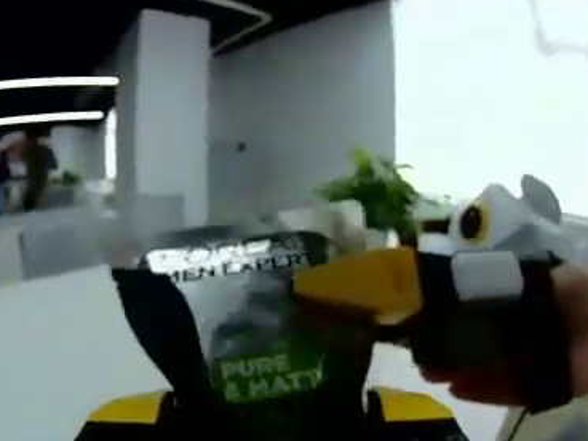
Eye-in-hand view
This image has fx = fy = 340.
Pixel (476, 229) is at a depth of 0.19 metres.
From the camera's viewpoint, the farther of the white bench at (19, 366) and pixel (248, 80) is pixel (248, 80).
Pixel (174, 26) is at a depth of 2.46 metres.
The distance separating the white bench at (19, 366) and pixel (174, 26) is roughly 2.87 metres.
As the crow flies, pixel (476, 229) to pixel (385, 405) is 0.16 metres.
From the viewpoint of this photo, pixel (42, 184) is 3.04 metres away.
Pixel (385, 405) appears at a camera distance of 0.07 metres.
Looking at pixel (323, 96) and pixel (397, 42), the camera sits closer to pixel (397, 42).
